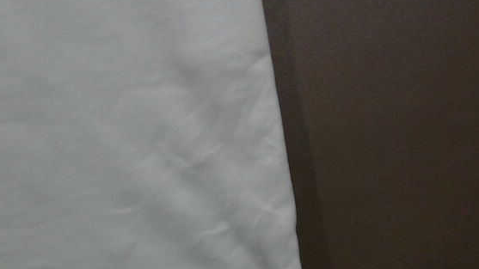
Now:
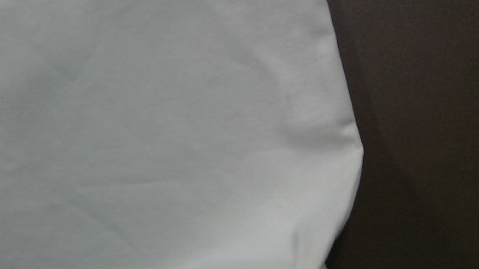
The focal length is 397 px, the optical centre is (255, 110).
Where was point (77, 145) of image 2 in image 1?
out of view
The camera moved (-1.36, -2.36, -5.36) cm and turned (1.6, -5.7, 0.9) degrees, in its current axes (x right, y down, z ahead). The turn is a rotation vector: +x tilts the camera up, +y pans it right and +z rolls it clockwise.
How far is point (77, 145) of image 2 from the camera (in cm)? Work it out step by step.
Same point in image 1: out of view, so can't triangulate
Depth ≈ 21.4 cm
